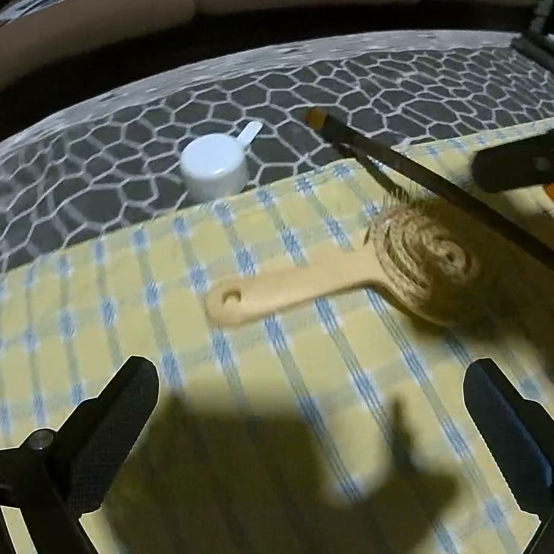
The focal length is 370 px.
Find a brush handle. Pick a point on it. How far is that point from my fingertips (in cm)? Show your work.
Where the fingertips would meet: pixel (309, 352), depth ~ 13.1 cm
Brush handle: pixel (238, 299), depth ~ 19.9 cm
Forward = object depth - fingertip depth = 19.9 - 13.1 = 6.8 cm
Right of the fingertips ~ -3.9 cm
Down from the fingertips ~ -1.1 cm
Distance = sqrt(forward**2 + right**2 + down**2) = sqrt(6.8**2 + (-3.9)**2 + (-1.1)**2) = 7.9 cm
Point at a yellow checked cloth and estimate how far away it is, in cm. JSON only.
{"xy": [311, 489], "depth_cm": 14.6}
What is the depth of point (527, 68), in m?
0.40
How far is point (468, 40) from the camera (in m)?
0.43
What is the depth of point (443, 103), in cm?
32.1
